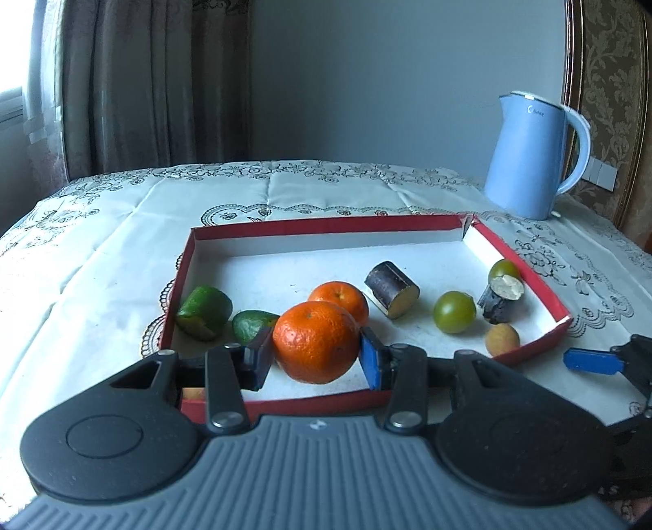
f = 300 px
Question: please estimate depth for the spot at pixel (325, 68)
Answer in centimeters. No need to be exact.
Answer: Approx. 104 centimeters.

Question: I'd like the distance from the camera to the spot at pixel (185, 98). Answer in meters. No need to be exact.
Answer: Approx. 0.82 meters.

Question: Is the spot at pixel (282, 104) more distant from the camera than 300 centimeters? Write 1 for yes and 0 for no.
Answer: 0

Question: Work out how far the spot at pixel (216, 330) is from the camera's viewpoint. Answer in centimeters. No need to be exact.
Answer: Approx. 20 centimeters.

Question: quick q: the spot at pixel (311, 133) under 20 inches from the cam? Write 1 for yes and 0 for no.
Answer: 0

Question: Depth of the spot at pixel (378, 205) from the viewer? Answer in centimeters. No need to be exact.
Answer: Approx. 44 centimeters.

